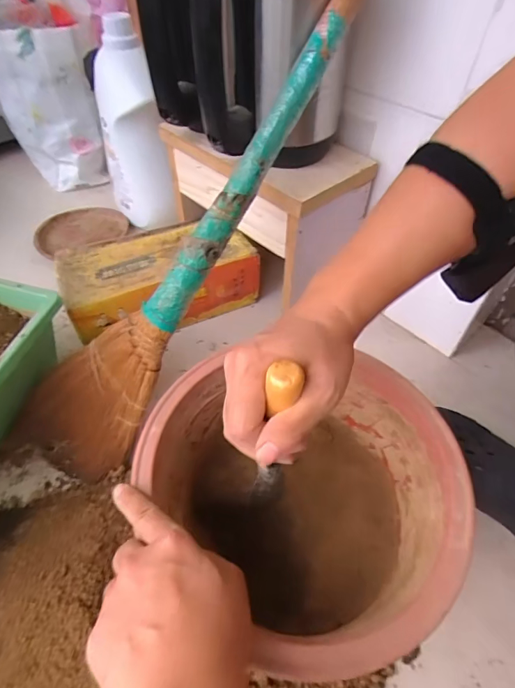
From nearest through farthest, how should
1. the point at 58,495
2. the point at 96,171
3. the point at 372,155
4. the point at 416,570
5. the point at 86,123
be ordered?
the point at 416,570
the point at 58,495
the point at 372,155
the point at 86,123
the point at 96,171

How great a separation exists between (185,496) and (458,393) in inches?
16.59

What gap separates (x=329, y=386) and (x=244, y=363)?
0.178 ft

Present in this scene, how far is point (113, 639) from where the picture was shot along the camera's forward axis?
0.246m

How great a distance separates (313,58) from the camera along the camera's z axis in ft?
1.276

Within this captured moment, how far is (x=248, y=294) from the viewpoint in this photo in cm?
70.2

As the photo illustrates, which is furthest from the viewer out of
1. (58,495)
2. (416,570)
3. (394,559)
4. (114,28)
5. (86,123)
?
(86,123)

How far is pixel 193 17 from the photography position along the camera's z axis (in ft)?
1.262

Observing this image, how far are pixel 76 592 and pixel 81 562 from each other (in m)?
0.029

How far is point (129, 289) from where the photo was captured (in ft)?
1.959

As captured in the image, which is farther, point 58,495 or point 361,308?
point 58,495

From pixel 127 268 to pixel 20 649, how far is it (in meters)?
0.472

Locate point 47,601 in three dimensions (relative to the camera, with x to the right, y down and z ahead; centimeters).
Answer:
(-18.1, 21.9, 36.4)

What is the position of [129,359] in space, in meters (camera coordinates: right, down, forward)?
(-0.160, 0.017, 0.514)

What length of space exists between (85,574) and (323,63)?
0.533m

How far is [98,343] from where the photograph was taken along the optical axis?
52.5 cm

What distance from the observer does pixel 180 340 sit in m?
0.666

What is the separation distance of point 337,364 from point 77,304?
1.453ft

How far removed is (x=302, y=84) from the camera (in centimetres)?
39.7

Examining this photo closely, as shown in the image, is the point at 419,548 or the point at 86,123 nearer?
the point at 419,548

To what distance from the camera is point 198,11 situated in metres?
0.376

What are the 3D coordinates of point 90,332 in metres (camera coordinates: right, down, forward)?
(-0.246, -0.020, 0.601)

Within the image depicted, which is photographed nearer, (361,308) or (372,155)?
(361,308)
